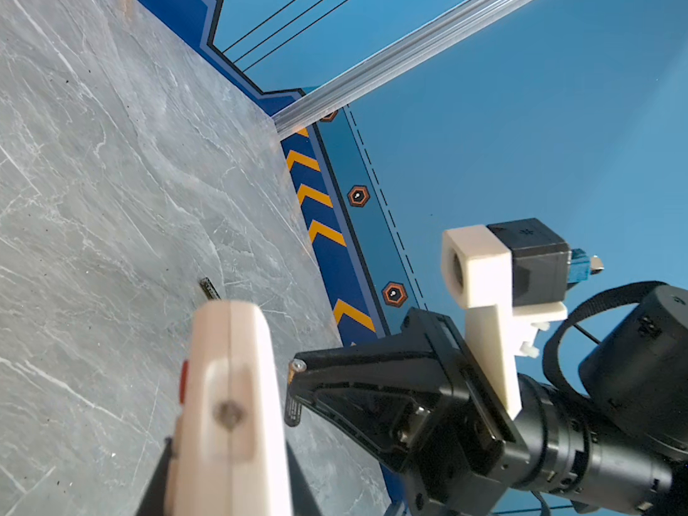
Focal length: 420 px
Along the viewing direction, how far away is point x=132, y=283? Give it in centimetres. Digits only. 33.0
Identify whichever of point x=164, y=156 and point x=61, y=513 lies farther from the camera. point x=164, y=156
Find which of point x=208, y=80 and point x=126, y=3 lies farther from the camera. point x=208, y=80
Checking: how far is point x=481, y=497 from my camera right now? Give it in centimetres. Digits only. 24.5
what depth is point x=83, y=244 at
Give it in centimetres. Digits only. 28.9
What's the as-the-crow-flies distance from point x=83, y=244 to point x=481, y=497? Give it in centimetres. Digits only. 29.2
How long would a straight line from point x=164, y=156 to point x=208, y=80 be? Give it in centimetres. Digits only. 25.0
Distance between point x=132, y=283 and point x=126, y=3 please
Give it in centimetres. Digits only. 36.3
